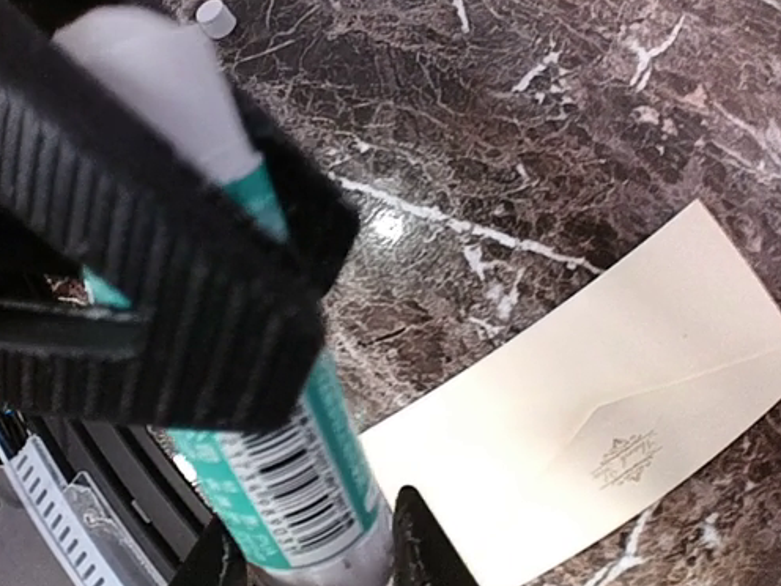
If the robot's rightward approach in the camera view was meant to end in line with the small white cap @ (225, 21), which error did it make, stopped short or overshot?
Overshot.
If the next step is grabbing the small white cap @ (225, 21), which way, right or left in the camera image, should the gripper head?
Left.
